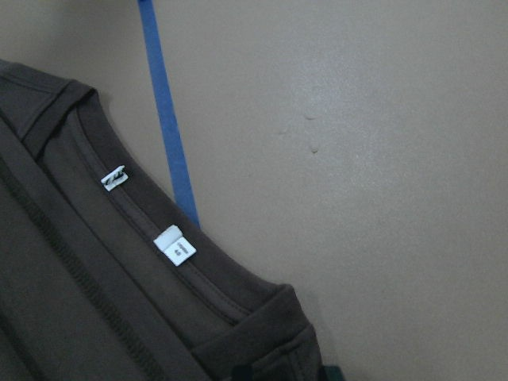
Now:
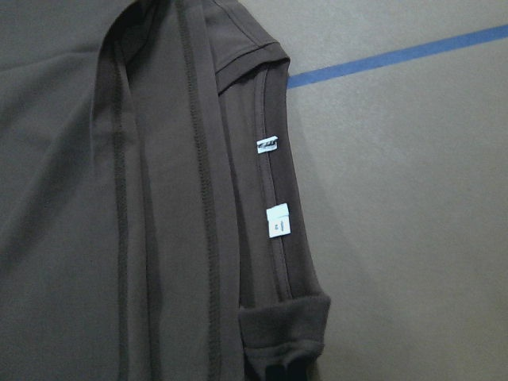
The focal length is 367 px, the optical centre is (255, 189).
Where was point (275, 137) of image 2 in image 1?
moved
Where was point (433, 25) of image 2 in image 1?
out of view
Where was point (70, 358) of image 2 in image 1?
out of view
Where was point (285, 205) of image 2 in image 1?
moved
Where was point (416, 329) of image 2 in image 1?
out of view
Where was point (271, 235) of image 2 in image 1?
moved
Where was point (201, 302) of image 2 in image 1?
out of view
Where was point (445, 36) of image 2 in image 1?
out of view
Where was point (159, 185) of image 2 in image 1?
out of view
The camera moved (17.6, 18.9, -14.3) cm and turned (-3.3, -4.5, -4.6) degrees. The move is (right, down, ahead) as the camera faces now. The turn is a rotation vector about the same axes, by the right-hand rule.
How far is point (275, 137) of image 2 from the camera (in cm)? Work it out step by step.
Same point in image 1: it moved, so can't triangulate
Depth by eye: about 22.9 cm
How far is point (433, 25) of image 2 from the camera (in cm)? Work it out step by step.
Same point in image 1: out of view, so can't triangulate
Depth by eye: about 25.3 cm
